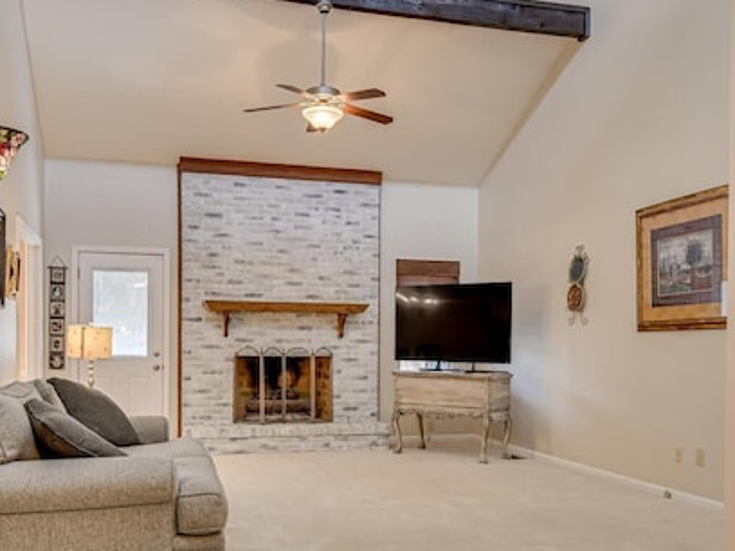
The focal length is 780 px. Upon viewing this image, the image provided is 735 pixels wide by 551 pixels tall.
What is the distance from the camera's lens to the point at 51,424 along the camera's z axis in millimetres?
3535

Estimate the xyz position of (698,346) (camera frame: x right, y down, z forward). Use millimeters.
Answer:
(2223, 478, 5077)

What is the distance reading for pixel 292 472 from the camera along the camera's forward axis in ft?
21.2

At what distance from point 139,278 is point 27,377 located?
151 centimetres

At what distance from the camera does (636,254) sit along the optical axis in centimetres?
576

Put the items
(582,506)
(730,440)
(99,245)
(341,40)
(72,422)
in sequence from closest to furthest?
1. (730,440)
2. (72,422)
3. (582,506)
4. (341,40)
5. (99,245)

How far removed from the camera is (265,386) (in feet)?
26.7

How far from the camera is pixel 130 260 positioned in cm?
792

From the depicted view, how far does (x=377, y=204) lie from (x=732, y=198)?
6368 millimetres

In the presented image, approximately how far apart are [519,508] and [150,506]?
257 centimetres

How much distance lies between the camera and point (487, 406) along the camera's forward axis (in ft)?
22.9

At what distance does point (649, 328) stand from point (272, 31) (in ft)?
12.6

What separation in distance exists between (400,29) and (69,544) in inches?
190

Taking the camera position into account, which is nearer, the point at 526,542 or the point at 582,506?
the point at 526,542

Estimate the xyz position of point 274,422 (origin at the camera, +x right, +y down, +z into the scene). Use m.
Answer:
(-0.94, 1.51, 8.05)

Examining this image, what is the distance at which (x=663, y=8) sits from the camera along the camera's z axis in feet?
18.0

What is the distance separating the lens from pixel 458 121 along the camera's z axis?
7704 mm

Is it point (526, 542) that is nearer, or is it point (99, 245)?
point (526, 542)

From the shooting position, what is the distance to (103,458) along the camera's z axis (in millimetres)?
3547

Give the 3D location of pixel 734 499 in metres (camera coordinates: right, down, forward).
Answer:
(1.04, 0.64, 2.13)

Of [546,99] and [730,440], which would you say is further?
[546,99]

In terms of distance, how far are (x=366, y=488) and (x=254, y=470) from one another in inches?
50.6

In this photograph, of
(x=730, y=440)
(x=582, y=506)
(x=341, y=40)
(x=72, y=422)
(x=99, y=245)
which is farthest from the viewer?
(x=99, y=245)
